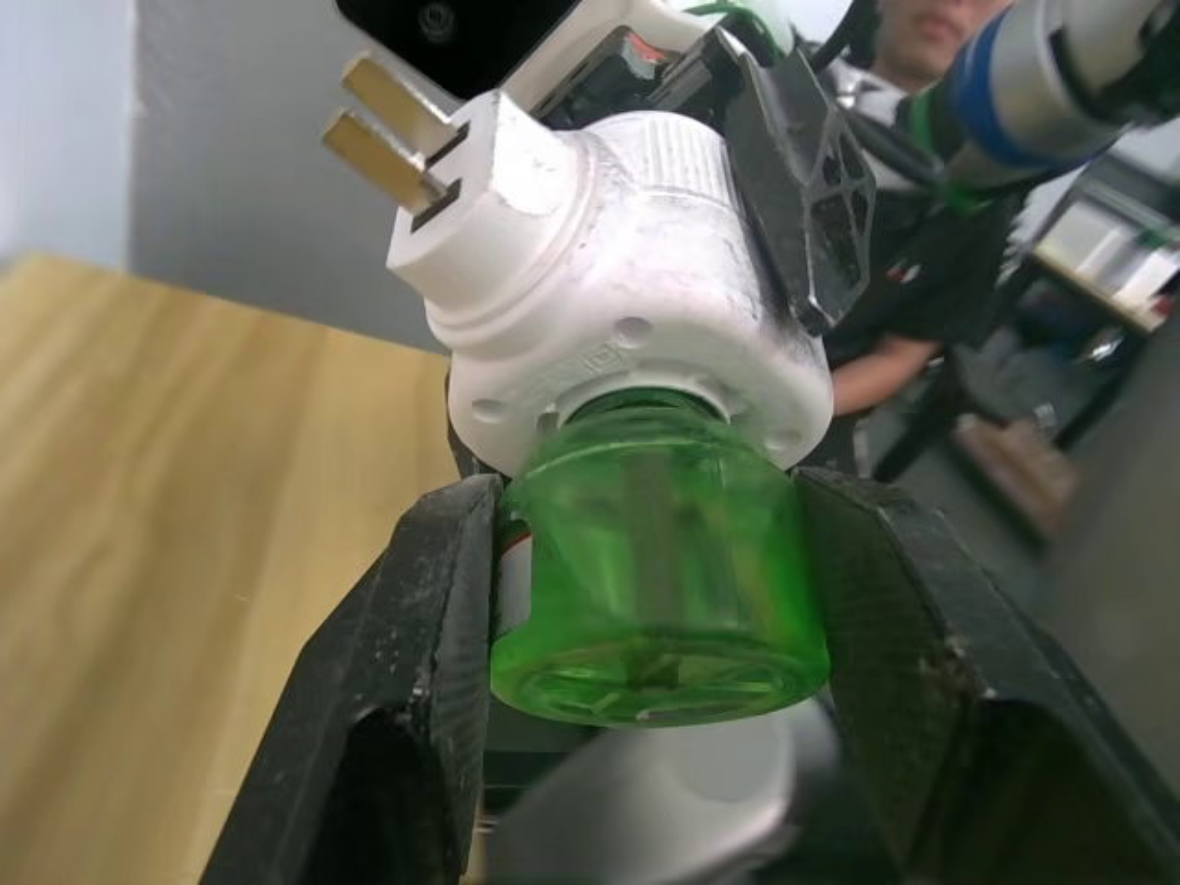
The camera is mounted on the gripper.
Please check if the green liquid bottle's width goes beyond 2.6in. Answer yes or no.

No

